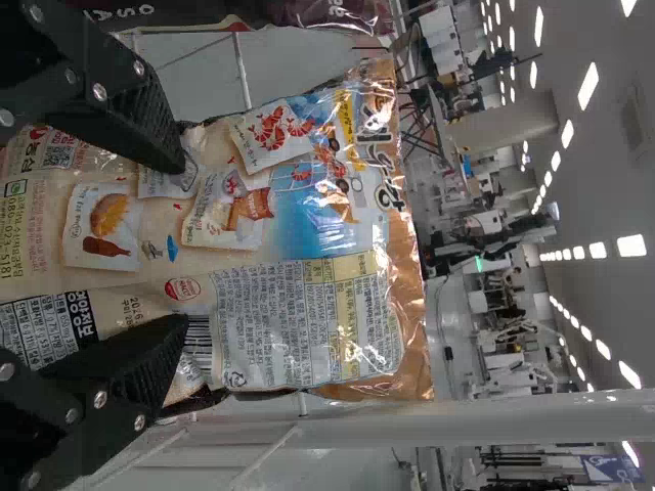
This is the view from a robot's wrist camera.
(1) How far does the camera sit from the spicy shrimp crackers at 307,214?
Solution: 167 mm.
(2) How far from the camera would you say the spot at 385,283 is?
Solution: 187 mm.
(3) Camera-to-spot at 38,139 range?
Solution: 160 mm.
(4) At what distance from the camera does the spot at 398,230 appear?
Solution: 190 mm.
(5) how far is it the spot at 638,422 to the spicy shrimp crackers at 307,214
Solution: 155 mm.
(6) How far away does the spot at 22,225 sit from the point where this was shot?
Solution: 155 mm.
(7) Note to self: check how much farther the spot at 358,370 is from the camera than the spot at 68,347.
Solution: 28 mm.
